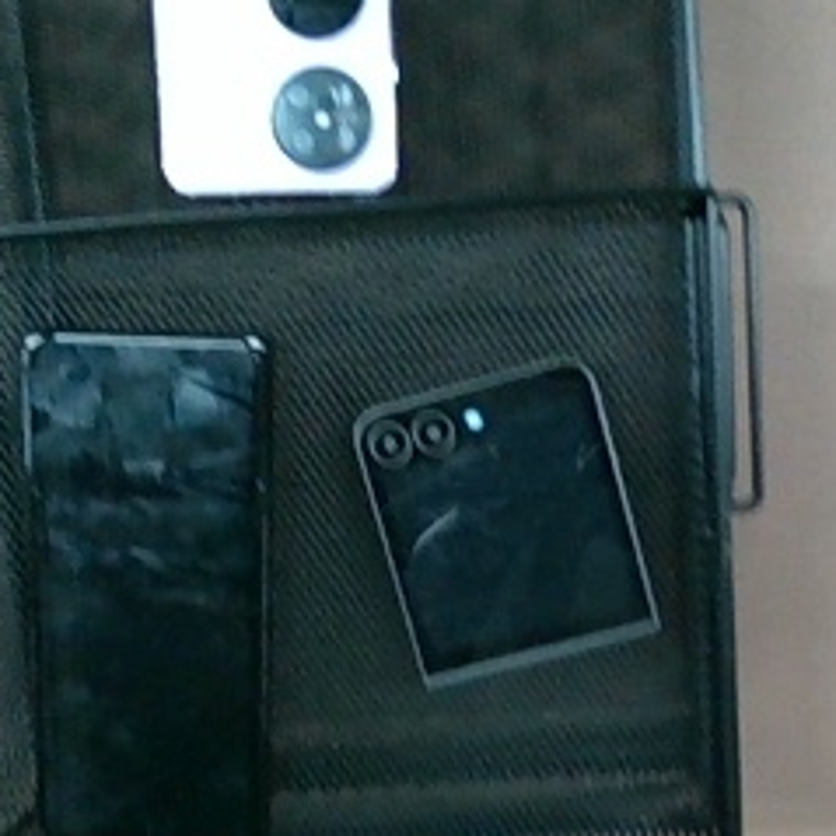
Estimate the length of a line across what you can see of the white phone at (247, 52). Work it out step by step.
Physical span ≈ 8.0 cm
Edge pixels: (155, 55), (393, 49)
Span in pixels = √((393 - 155)² + (55 - 49)²) = 238 px
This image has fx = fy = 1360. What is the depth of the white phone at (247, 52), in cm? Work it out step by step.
Depth = focal length · physical span / span in pixels = 1360 · 8.0 / 238 = 45.7 cm
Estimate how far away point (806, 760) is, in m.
0.554
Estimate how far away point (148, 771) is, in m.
0.412
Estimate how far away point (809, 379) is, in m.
0.524
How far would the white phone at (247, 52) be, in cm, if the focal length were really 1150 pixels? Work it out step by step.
Depth = focal length · physical span / span in pixels = 1150 · 8.0 / 238 = 38.7 cm
